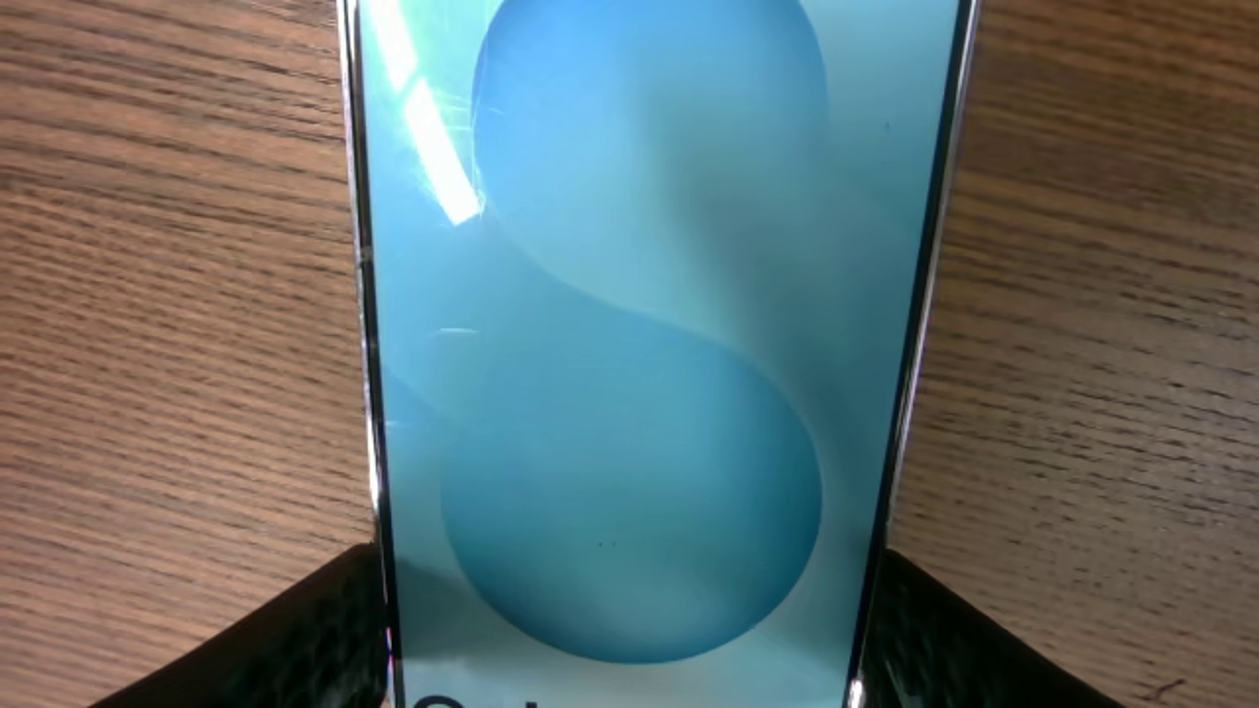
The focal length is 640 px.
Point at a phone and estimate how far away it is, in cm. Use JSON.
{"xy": [650, 168], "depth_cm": 7.1}
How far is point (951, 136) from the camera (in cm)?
7.7
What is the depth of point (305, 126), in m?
0.08
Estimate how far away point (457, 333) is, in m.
0.08
